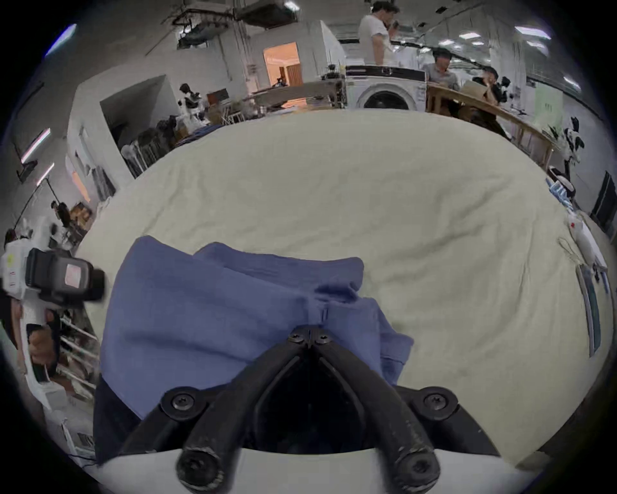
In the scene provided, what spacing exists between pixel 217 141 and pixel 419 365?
2.784ft

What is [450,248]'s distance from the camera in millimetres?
142

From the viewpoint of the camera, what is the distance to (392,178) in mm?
226

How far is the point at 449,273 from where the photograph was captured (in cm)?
12.7

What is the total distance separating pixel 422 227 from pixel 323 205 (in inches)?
4.39

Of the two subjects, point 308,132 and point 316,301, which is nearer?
point 316,301

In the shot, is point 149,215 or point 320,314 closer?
point 320,314

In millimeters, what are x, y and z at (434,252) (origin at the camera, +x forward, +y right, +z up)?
(143, 117, -5)

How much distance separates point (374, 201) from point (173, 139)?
5066mm

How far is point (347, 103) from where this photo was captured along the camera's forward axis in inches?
41.14

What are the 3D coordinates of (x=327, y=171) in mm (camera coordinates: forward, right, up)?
(257, 29, 112)

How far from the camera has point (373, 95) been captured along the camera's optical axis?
0.945 metres

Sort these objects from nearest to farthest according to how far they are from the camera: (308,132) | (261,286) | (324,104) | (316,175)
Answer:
(261,286)
(316,175)
(308,132)
(324,104)

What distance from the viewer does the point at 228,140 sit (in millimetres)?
549

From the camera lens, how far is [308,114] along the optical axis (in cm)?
66.8

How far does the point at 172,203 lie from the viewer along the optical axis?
296 millimetres

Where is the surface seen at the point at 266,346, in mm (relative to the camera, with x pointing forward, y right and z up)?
(108, -28, -66)

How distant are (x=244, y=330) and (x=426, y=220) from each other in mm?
199

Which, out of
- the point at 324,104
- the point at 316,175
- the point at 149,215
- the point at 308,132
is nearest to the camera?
the point at 316,175

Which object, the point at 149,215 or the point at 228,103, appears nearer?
the point at 149,215

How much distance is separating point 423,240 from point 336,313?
114 mm

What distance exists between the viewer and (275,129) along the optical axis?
52.8cm

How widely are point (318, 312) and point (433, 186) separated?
0.749 ft
